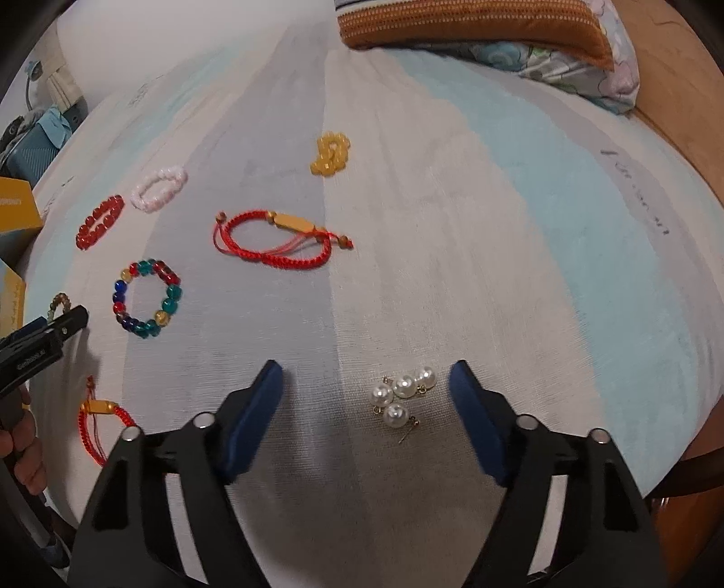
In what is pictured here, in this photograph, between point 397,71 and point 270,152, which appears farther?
point 397,71

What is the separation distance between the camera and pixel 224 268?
0.16m

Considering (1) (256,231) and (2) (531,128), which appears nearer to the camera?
(1) (256,231)

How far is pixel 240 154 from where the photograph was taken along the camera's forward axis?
221 millimetres

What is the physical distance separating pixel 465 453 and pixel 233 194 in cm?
23.0

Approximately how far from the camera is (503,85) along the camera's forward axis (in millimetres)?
346

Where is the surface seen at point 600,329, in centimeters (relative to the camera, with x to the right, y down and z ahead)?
(14.4, 2.2, 12.9)

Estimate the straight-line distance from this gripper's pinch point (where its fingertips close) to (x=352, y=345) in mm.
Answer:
16

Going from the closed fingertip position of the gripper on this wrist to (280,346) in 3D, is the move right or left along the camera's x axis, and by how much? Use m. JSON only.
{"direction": "left", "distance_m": 0.046}

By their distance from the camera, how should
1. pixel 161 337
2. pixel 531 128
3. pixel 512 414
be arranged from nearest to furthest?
1. pixel 512 414
2. pixel 161 337
3. pixel 531 128

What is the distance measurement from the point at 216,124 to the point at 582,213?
42.0 centimetres

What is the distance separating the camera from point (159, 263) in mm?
154

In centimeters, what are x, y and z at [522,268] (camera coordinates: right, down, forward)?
(9.3, -1.6, 15.1)

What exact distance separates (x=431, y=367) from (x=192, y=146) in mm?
340

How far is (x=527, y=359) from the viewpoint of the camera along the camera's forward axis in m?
0.13

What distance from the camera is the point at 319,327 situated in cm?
13.9

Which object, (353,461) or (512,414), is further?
(353,461)

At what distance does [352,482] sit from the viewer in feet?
0.34

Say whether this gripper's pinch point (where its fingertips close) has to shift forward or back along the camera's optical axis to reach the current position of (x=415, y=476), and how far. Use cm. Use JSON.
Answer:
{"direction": "back", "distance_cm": 2.5}

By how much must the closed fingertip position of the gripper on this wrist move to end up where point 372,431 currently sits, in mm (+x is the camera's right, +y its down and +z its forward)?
(0, 25, -14)

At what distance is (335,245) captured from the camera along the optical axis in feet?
0.53

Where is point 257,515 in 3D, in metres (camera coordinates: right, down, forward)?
(-0.053, 0.105, 0.094)

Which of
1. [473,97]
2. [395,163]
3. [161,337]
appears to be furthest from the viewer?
[473,97]

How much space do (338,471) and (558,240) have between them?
0.19 metres

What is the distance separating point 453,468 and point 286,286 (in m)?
0.13

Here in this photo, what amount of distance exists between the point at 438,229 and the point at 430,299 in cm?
4.9

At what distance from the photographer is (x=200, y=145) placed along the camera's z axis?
0.24 metres
